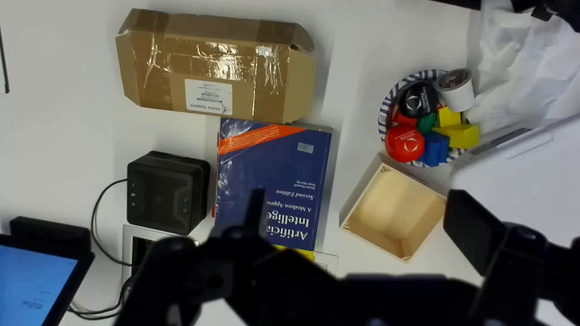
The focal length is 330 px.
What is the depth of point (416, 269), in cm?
62.0
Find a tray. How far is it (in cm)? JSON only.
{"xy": [389, 205], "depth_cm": 59.3}
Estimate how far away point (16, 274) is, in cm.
56.3
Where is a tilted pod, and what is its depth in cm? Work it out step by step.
Location: (457, 92)
Edge pixels: (449, 71), (465, 110)
Apparent size = sqrt((465 - 449)^2 + (110 - 71)^2) = 42 px
Physical size ≈ 6.1 cm
Distance from the camera = focal length * physical size / apparent size = 330 * 6.1 / 42 = 47.9 cm
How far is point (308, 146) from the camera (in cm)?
53.7
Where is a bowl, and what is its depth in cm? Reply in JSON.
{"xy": [385, 111], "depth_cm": 50.6}
